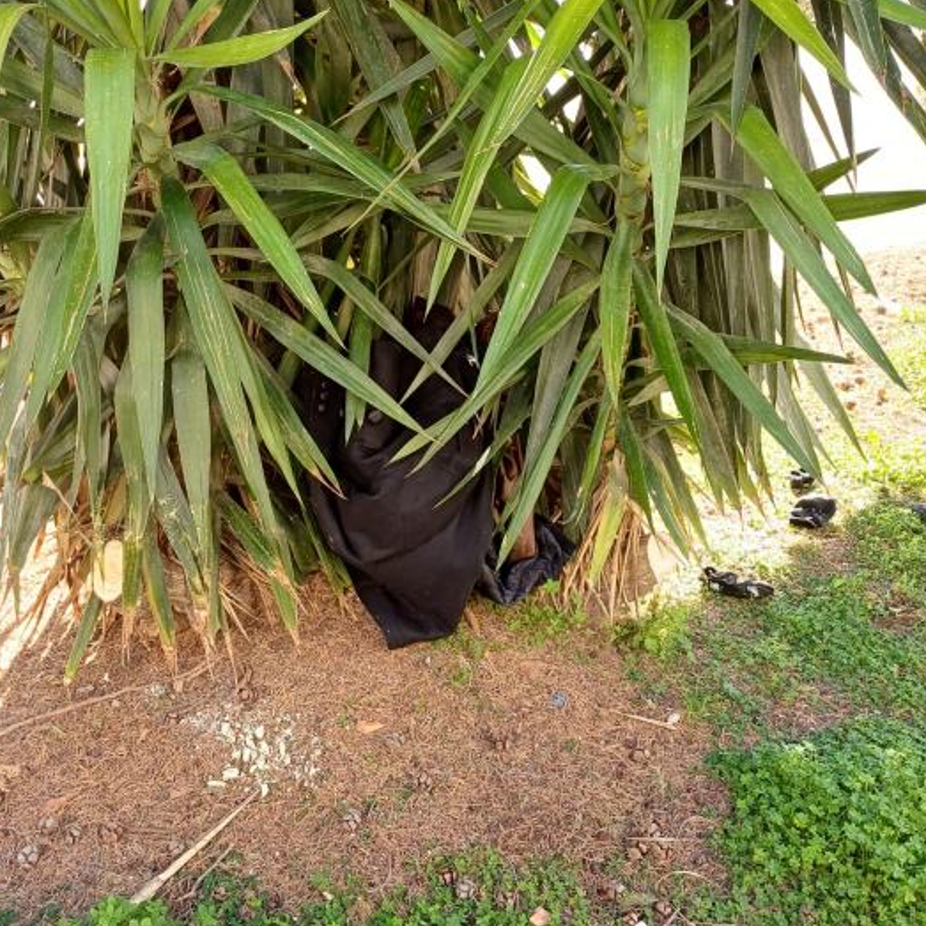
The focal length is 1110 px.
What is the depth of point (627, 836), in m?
2.185
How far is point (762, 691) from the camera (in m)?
2.576
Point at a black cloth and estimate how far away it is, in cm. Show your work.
Position in the image: (402, 498)
Edges: (388, 339), (416, 640)
Apparent size = √((416 - 388)² + (640 - 339)²) = 302 px
Real size ≈ 62.6 cm
Depth = focal length · real size / apparent size = 1110 · 62.6 / 302 = 230.1 cm
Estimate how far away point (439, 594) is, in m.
2.369
